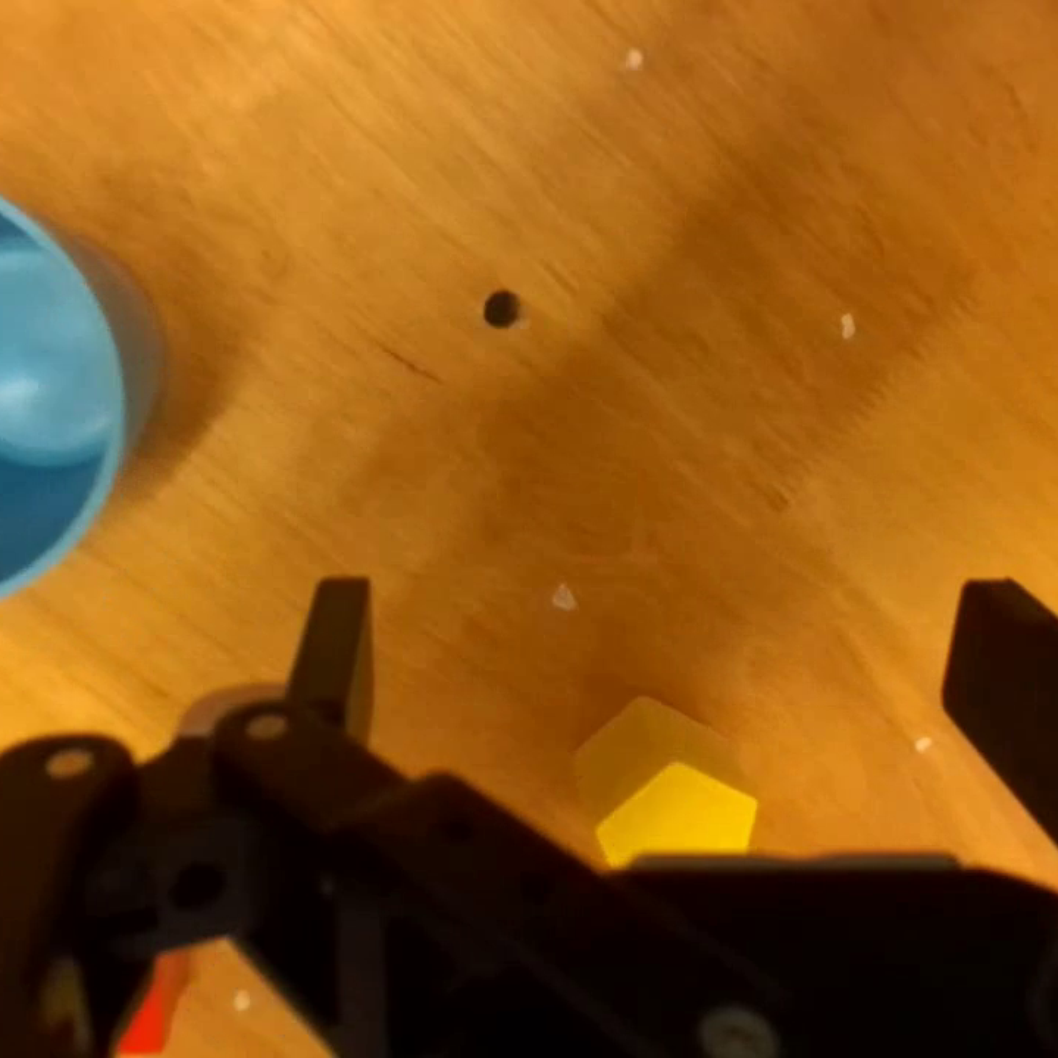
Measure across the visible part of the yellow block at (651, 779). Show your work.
Actual size ≈ 4.2 cm
Endpoints: (578, 788), (738, 770)
Size in the image = sqrt((738 - 578)^2 + (788 - 770)^2) = 161 px
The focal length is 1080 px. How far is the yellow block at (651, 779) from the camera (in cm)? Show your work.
Depth = focal length * actual size / size in the image = 1080 * 4.2 / 161 = 28.2 cm
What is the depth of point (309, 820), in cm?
9.7
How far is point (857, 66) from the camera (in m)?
0.262
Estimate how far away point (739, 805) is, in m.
0.269
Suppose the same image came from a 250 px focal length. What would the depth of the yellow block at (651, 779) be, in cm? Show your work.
Depth = focal length * actual size / size in the image = 250 * 4.2 / 161 = 6.5 cm
